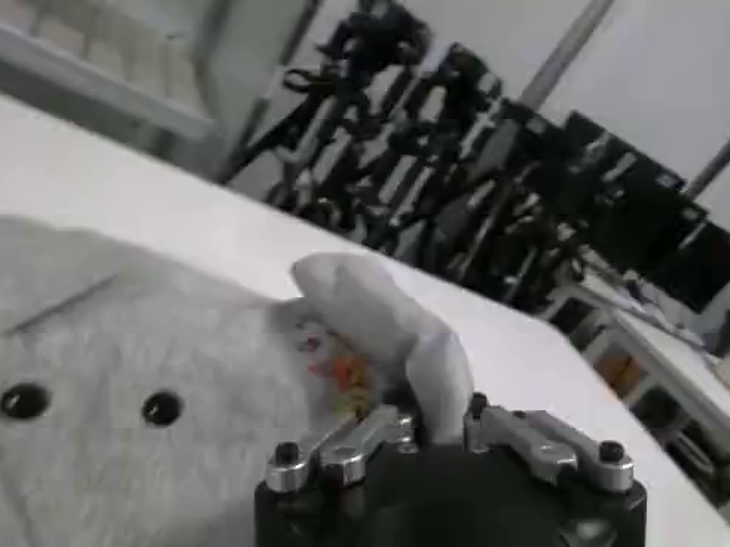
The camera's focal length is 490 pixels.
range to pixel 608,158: 166.4 cm.
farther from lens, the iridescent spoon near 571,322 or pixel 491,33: Iridescent spoon not found.
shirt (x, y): 150,387
